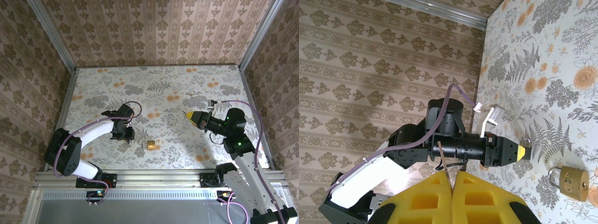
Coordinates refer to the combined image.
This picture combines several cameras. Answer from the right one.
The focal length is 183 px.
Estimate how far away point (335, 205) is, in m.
0.389
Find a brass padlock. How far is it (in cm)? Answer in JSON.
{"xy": [572, 177], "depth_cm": 29.7}
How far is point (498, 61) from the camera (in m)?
0.667
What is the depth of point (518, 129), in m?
0.485
